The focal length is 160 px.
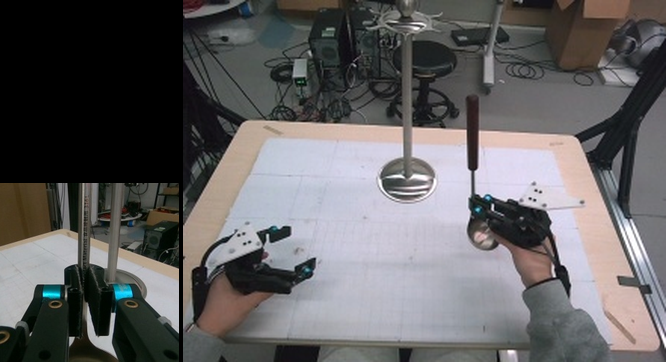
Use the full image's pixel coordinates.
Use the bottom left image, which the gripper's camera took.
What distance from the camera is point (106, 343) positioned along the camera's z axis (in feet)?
0.81

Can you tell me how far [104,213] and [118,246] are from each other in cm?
284.0

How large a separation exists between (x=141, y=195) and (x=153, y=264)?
3056mm

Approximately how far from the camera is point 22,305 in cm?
30.9

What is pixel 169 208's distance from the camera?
2.54 m

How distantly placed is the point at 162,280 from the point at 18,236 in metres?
1.74

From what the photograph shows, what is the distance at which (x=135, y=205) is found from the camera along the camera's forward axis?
3.00m

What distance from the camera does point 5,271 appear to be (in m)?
0.42

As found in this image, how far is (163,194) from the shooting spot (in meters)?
2.70

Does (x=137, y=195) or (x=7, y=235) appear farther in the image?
(x=137, y=195)

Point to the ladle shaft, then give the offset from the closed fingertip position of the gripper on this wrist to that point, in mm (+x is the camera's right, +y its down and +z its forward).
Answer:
(84, 228), offset (4, -33, -16)

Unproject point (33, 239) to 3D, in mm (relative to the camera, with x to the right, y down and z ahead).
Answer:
(-240, -141, 675)

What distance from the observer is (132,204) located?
3021 millimetres

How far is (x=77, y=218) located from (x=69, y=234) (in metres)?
0.73

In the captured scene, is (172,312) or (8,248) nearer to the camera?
(172,312)

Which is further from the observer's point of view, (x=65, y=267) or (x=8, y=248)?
(x=8, y=248)

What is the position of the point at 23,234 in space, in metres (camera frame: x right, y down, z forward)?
(-0.764, -0.446, 1.789)

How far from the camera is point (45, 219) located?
1.91 metres
